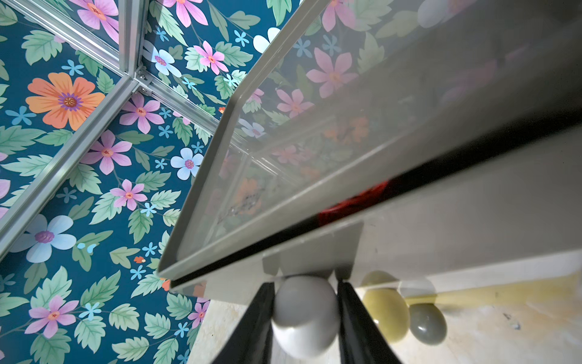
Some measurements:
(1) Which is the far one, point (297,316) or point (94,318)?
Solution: Point (94,318) is more distant.
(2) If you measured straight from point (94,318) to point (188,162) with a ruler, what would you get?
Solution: I get 15.4 inches.
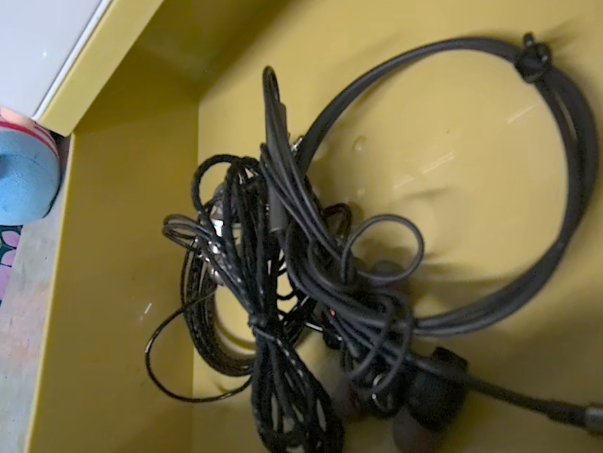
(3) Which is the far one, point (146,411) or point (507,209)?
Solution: Point (146,411) is more distant.
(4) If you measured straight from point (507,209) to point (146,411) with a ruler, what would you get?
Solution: I get 5.4 inches.
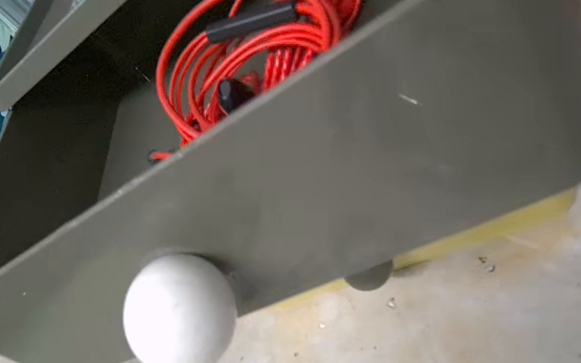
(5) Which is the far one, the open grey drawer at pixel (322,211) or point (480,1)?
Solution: The open grey drawer at pixel (322,211) is more distant.
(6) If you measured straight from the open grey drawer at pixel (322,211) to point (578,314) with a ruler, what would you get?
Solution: I get 7.2 inches.
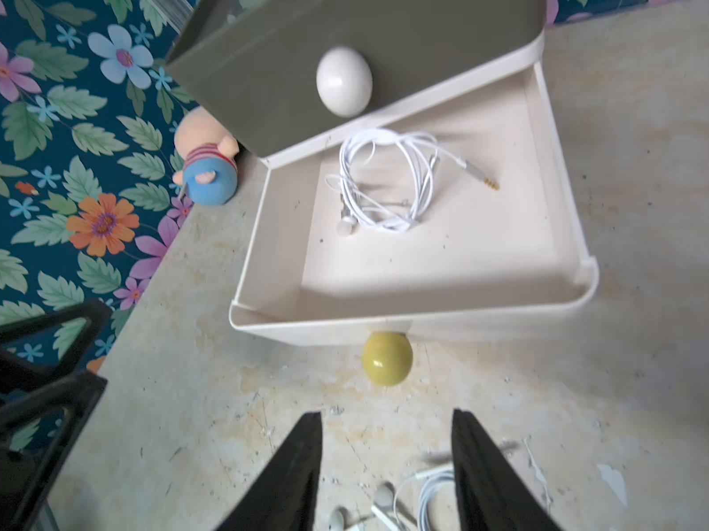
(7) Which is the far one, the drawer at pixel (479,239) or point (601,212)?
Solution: Point (601,212) is more distant.
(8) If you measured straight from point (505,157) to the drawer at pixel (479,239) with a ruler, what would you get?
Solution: I get 2.3 inches.
